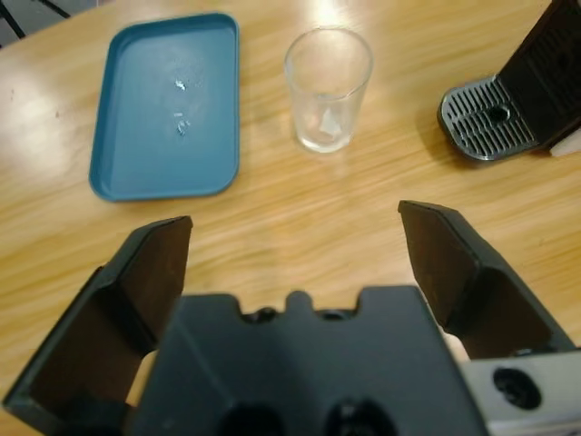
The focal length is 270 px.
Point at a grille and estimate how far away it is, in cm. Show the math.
Position in the image: (488, 129)
Opposite edges: (463, 87), (505, 157)
Apparent size = sqrt((505 - 463)**2 + (157 - 87)**2) = 82 px
Real size ~ 8.0 cm
Depth = focal length * real size / apparent size = 270 * 8.0 / 82 = 26.3 cm
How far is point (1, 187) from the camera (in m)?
0.316
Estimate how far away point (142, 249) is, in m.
0.083
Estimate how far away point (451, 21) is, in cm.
31.4
